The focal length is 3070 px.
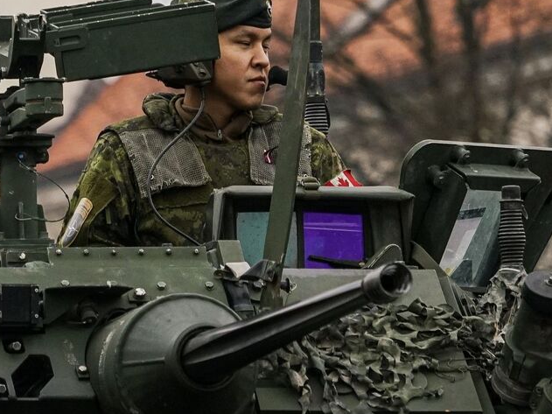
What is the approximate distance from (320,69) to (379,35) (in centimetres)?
2915

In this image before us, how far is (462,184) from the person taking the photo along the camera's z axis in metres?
14.2

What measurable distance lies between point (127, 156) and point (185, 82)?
54cm

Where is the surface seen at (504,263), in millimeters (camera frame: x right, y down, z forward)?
(1004, 247, 13635)

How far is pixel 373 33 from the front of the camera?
42522mm

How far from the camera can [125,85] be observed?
41.0 meters

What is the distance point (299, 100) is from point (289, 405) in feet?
4.04

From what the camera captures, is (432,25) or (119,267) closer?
(119,267)

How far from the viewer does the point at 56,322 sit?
12261 mm

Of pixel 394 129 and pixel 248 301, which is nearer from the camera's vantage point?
pixel 248 301

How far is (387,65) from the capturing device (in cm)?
4197

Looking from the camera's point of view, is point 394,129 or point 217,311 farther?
point 394,129

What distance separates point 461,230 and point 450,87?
2660 centimetres

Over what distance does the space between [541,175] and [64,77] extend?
2.85 m

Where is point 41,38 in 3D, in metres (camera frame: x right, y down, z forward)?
(-0.99, -0.71, 12.96)

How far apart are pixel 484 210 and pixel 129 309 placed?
2542 millimetres

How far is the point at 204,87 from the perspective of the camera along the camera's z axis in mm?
14789

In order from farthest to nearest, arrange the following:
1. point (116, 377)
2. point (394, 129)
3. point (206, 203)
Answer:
point (394, 129) > point (206, 203) > point (116, 377)

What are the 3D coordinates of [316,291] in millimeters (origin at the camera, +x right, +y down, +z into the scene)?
(169, 353, 12959)

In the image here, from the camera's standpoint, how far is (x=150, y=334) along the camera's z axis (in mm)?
11866

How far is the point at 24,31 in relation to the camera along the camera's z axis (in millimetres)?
12945

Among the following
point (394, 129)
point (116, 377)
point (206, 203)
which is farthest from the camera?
point (394, 129)

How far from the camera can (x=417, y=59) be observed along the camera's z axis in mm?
41843
